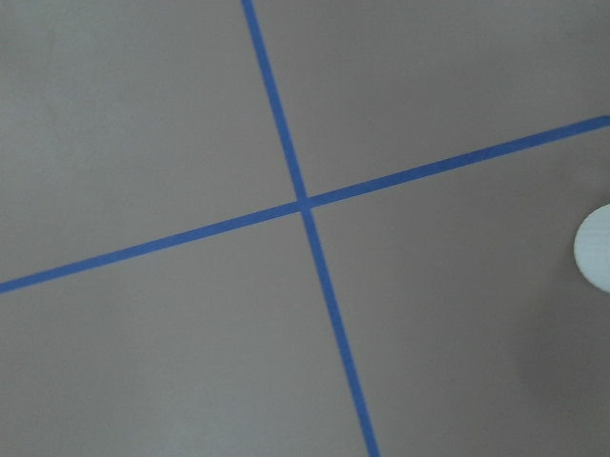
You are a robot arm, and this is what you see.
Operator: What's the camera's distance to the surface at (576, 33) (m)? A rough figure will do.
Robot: 0.37 meters
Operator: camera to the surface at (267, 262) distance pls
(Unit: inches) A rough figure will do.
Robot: 16 inches
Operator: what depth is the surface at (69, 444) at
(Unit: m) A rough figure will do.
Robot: 0.43 meters
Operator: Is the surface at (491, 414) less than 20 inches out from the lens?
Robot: Yes
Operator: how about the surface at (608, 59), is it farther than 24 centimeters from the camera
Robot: Yes
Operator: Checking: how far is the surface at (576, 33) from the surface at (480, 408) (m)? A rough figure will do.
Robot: 0.33 meters
